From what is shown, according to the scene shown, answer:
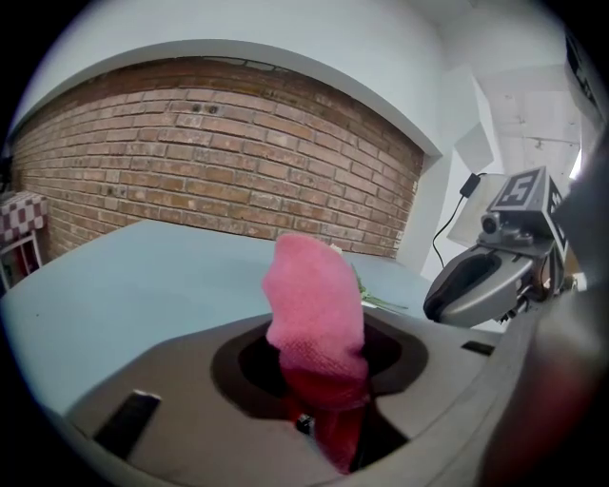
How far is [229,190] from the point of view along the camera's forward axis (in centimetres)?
45.2

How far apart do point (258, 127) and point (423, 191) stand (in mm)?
865

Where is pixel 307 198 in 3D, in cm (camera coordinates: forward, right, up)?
(54.4, -0.9, 16.3)

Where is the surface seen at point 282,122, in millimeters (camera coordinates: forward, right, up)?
(428, -101, 428)

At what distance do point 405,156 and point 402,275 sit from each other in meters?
0.613

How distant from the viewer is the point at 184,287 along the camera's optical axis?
189 mm

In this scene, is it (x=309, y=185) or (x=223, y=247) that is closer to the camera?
(x=223, y=247)

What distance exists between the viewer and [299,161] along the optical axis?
492 mm

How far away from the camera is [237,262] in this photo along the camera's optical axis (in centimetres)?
32.3

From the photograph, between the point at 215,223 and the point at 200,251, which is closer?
the point at 200,251

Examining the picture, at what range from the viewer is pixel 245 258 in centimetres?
35.8

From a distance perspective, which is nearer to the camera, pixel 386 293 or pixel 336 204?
pixel 386 293

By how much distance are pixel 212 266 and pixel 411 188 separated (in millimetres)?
953

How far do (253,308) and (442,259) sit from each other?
0.849m

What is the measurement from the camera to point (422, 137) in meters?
0.490

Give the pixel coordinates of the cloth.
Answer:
[316,302]

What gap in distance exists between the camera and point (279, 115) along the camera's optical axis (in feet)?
1.364

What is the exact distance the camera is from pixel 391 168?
0.614 m
